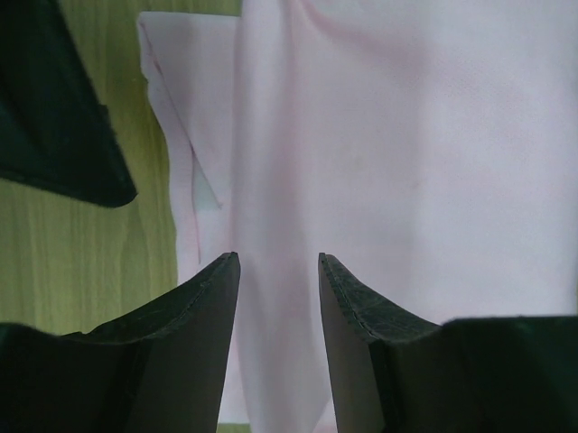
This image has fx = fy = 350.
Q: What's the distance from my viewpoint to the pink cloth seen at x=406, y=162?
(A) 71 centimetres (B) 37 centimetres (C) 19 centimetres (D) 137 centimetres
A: (C) 19 centimetres
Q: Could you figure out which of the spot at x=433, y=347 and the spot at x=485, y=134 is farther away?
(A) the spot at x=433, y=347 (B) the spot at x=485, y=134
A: (B) the spot at x=485, y=134
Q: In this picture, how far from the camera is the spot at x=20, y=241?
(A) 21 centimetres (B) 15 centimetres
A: (A) 21 centimetres
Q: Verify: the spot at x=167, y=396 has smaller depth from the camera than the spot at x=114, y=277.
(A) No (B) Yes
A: (B) Yes
